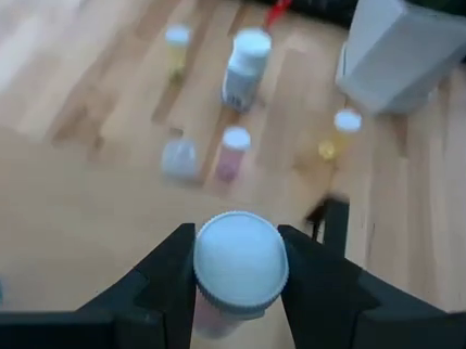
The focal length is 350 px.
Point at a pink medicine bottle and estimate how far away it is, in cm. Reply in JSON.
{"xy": [240, 265], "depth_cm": 8.6}
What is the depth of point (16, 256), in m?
0.17
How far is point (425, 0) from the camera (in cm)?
35.8
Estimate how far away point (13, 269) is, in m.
0.17
